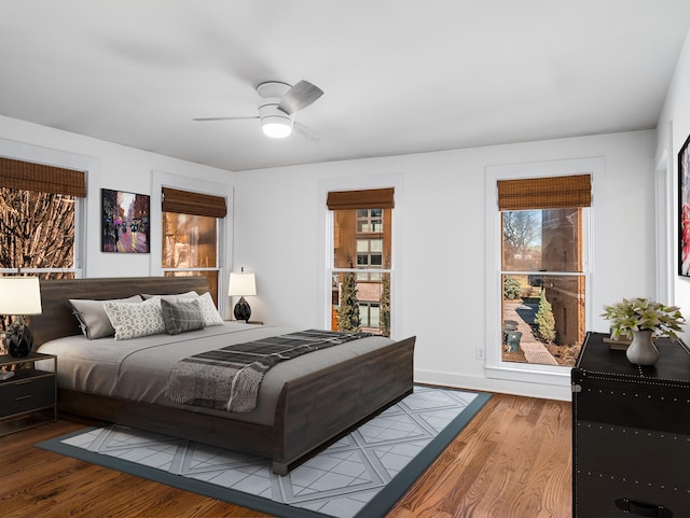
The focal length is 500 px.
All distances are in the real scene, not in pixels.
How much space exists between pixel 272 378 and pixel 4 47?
2.48 m

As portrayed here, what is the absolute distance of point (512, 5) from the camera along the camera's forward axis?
94.5 inches

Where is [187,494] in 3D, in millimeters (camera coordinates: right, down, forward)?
(-858, 1282, 2729)

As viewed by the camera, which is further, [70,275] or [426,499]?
[70,275]

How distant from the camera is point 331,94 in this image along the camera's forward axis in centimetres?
364

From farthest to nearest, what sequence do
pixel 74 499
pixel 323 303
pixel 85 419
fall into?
pixel 323 303 → pixel 85 419 → pixel 74 499

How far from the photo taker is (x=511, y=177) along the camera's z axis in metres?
5.07

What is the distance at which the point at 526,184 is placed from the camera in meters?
4.98

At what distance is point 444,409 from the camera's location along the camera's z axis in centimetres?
439

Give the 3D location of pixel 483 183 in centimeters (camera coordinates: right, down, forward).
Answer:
(143, -78, 519)

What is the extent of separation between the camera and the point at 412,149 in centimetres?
531

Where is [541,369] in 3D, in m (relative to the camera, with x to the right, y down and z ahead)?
(1.95, 1.10, 4.98)

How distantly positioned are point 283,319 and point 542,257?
3.13m

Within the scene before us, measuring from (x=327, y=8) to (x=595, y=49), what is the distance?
1.58 meters

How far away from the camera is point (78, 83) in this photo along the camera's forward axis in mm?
3467

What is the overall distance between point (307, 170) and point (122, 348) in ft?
10.4

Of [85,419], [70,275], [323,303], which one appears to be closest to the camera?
[85,419]

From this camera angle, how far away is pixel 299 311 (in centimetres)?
619

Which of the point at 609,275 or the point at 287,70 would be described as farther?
the point at 609,275

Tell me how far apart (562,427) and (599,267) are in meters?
1.56

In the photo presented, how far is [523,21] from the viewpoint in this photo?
8.36ft

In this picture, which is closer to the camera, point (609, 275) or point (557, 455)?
point (557, 455)

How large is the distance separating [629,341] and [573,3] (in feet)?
5.54
